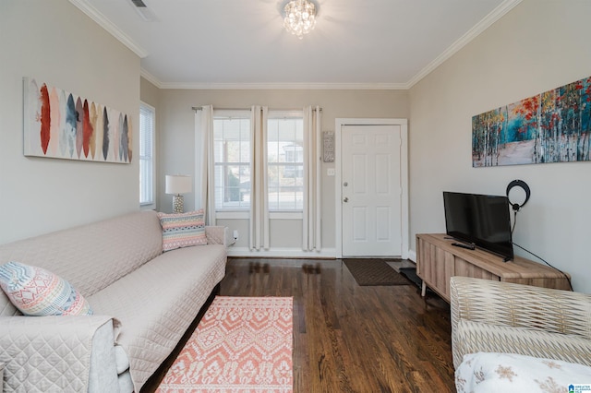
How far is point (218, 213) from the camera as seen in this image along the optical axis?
12.5 ft

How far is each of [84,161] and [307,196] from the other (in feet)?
8.45

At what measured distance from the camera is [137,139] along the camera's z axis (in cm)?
282

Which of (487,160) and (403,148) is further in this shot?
(403,148)

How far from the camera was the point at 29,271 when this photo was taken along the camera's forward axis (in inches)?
47.5

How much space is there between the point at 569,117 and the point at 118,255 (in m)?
3.30

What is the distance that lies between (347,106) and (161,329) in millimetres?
3535

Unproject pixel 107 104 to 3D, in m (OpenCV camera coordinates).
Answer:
(-1.76, -0.86, 2.32)

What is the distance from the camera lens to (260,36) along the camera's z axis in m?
2.47

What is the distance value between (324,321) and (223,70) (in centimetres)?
317

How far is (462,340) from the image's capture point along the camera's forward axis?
1197mm

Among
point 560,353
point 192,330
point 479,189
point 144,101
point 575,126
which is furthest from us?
point 144,101

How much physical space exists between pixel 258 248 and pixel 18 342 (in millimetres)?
2843

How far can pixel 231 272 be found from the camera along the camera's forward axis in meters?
3.25

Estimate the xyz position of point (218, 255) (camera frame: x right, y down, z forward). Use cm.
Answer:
(-78, 59, 250)

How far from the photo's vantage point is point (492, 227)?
1.90 metres

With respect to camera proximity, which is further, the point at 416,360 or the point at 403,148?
the point at 403,148

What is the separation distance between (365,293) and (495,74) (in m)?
2.39

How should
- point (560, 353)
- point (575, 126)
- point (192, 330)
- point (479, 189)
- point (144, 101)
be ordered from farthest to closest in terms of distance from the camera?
point (144, 101)
point (479, 189)
point (192, 330)
point (575, 126)
point (560, 353)

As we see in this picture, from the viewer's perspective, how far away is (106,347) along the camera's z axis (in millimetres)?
1065

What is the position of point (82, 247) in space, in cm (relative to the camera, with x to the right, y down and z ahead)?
(-146, 35, 169)

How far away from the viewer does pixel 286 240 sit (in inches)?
152

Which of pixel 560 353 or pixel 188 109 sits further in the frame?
pixel 188 109
